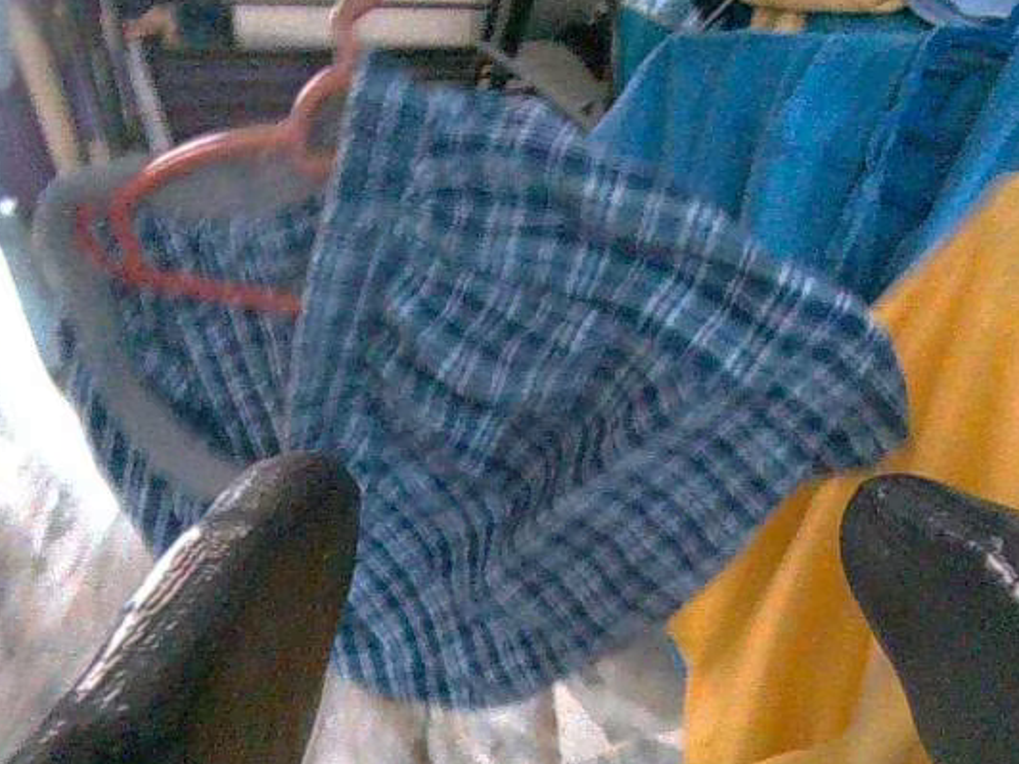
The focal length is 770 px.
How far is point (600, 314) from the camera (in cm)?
28.3
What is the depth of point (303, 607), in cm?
8.0
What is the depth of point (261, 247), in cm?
32.3
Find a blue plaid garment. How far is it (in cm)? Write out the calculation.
Pixel: (571, 385)
Opposite edges: (293, 358), (810, 476)
Span in pixels = sqrt((810 - 293)^2 + (476 - 358)^2) = 530 px
True span: about 21.7 cm
Depth = focal length * true span / span in pixels = 770 * 21.7 / 530 = 31.5 cm
